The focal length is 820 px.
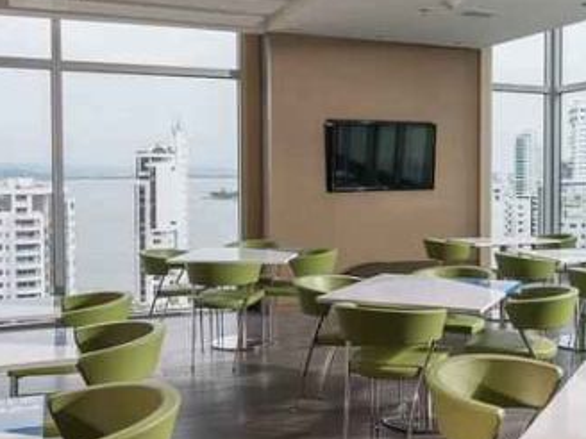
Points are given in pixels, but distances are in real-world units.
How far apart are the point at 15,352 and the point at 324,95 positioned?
648cm

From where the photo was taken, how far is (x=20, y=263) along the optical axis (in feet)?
28.5

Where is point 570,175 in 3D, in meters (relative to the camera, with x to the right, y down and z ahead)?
(3.58, -0.57, 10.33)

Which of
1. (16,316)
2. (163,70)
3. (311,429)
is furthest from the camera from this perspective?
(163,70)

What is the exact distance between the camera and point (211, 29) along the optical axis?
9149 millimetres

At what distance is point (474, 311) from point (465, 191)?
240 inches

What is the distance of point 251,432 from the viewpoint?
4792mm

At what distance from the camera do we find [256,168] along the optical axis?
370 inches

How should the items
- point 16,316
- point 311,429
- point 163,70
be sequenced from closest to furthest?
point 16,316, point 311,429, point 163,70

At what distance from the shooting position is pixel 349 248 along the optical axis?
9.47 m

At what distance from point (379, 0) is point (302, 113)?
2.08 meters

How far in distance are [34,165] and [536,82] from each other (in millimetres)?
6239

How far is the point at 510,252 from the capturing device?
7.25 meters

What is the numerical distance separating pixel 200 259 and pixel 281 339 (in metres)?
1.42

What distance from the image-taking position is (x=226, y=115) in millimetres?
9399

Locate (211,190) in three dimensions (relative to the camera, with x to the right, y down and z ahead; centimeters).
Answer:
(-90, -33, 936)

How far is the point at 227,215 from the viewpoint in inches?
371

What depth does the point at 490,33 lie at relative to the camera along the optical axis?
8.97 m

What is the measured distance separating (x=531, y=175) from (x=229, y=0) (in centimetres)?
495

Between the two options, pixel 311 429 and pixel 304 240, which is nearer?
pixel 311 429

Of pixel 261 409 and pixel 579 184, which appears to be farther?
pixel 579 184

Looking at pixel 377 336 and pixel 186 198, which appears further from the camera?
pixel 186 198

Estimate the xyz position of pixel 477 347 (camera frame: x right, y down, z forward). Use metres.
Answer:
(1.06, 0.73, 4.58)
